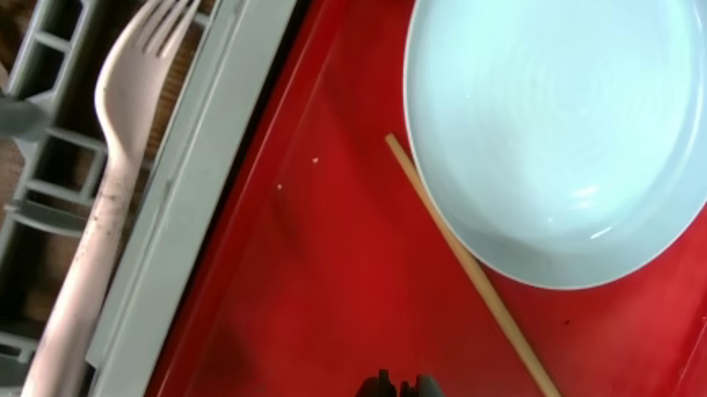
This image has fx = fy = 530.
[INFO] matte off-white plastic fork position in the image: (x=102, y=232)
